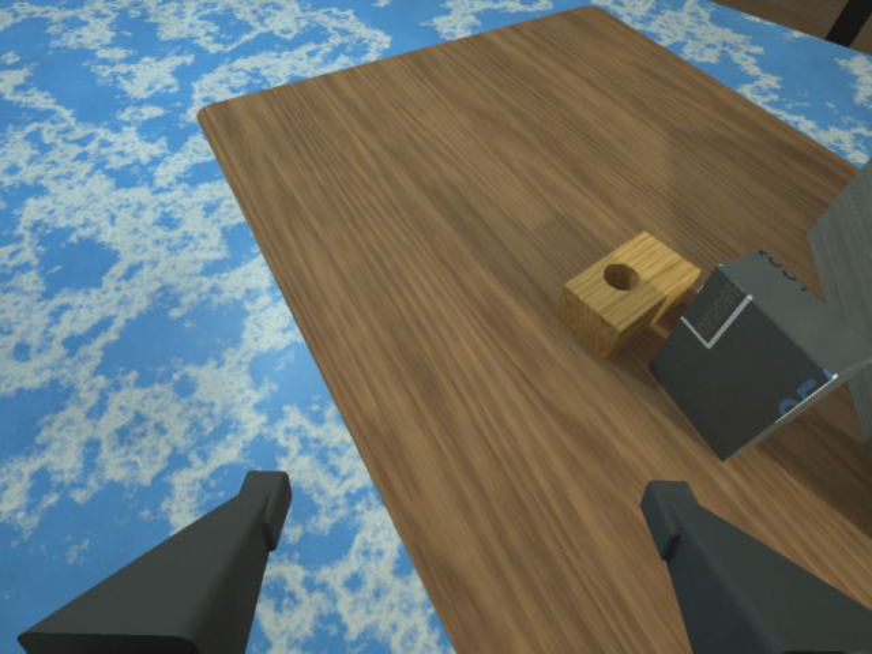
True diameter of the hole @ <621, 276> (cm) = 2.0
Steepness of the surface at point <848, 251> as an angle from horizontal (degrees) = 90
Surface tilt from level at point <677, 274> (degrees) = 0
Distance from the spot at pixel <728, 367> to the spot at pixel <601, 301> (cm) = 6.9
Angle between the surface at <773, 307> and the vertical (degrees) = 89
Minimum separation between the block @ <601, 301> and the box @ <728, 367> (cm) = 1.7
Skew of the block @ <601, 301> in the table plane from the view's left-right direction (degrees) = 38
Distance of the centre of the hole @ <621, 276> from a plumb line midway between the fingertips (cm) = 17.0
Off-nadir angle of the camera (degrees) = 35
